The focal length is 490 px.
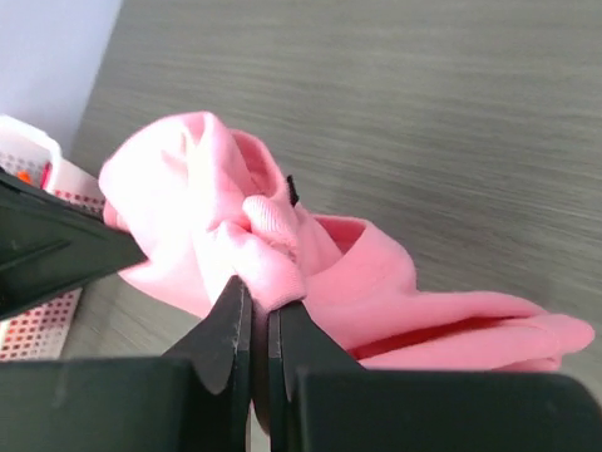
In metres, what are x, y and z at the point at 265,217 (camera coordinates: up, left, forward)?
(0.003, 0.012, 0.156)

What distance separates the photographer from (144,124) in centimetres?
62.5

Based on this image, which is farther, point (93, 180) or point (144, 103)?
point (144, 103)

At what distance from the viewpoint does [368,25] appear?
455 millimetres

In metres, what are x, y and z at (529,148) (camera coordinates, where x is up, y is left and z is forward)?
(0.054, -0.161, 0.354)

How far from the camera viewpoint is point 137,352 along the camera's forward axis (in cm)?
54.7

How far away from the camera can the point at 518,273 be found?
34.2 centimetres

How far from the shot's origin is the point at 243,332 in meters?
0.10

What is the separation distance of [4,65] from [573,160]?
0.71 metres

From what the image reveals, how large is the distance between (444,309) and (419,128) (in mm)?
256

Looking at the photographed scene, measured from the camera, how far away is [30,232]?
0.760 feet

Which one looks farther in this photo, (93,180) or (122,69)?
(122,69)

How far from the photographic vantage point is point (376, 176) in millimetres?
419

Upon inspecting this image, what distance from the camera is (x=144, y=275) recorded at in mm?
248

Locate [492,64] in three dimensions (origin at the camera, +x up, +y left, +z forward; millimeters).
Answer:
(123, -145, 381)

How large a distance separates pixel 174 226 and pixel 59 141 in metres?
0.64

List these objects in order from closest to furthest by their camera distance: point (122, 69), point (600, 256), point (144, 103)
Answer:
1. point (600, 256)
2. point (144, 103)
3. point (122, 69)

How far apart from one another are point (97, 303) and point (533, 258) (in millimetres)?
501

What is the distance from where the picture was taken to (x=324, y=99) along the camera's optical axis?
46.6cm

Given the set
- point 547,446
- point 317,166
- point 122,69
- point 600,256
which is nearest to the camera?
point 547,446

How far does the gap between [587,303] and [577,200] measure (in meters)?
0.07

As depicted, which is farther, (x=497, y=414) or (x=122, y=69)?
(x=122, y=69)

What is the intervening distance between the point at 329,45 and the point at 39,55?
0.48 meters
